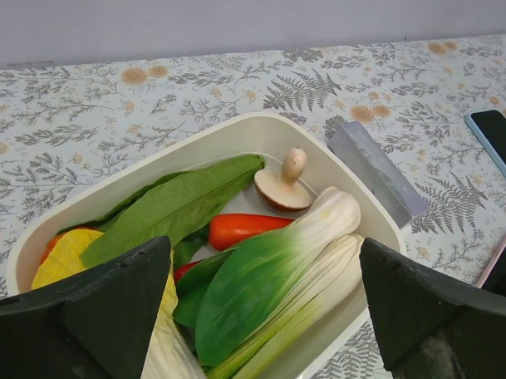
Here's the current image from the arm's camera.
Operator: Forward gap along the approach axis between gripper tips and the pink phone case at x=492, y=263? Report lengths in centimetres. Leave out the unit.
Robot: 13.9
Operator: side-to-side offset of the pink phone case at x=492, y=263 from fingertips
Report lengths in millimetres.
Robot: 307 to the right
